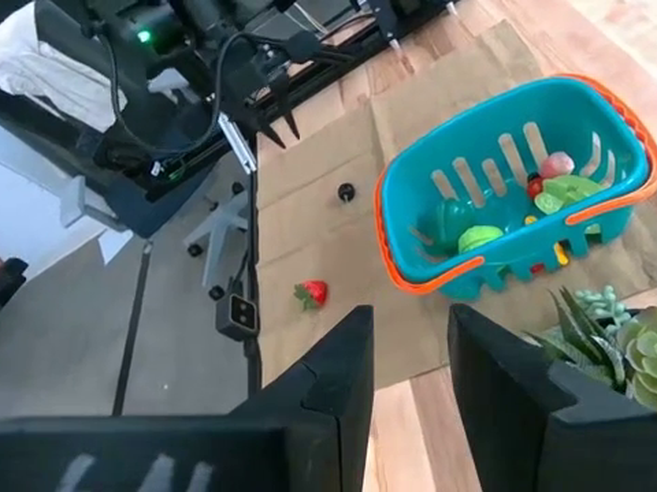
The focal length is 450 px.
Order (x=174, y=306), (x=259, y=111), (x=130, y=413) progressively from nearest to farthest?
(x=259, y=111)
(x=130, y=413)
(x=174, y=306)

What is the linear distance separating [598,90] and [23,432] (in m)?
0.449

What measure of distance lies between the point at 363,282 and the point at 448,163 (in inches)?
6.74

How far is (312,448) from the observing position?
0.046m

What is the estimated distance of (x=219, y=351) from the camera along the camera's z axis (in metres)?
1.928

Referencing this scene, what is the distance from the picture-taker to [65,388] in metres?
2.495

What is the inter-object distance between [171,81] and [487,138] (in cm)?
167.0

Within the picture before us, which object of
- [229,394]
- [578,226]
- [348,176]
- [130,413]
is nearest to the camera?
[578,226]

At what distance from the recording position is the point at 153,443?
37 mm

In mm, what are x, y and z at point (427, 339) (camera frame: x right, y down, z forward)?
(101, 95, 444)

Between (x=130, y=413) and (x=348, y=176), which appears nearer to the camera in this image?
(x=348, y=176)

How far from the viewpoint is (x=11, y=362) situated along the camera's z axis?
3039mm

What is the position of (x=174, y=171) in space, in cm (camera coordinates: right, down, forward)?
(-31.7, -15.6, 96.5)

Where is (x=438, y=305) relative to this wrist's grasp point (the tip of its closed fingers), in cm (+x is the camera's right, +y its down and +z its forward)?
(9.4, 4.4, 35.0)

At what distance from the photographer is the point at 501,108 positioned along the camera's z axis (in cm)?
42.3

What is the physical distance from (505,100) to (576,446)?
0.427 metres

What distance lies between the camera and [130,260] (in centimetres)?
284.8

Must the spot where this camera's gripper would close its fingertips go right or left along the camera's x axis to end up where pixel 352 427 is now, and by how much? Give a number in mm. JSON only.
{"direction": "left", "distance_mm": 18}

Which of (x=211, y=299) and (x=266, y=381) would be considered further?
(x=211, y=299)

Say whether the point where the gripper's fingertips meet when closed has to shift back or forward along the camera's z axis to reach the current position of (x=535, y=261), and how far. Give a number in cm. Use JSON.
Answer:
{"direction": "forward", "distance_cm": 26.7}

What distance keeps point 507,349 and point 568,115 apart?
1.360ft

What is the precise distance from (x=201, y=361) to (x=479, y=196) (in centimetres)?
172.9

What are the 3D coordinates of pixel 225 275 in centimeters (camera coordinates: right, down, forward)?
(-48.2, 13.9, 217.4)

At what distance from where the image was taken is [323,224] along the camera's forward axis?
2.065 feet

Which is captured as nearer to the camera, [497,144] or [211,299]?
[497,144]

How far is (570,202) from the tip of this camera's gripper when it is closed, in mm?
343

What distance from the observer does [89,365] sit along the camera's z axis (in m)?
2.477
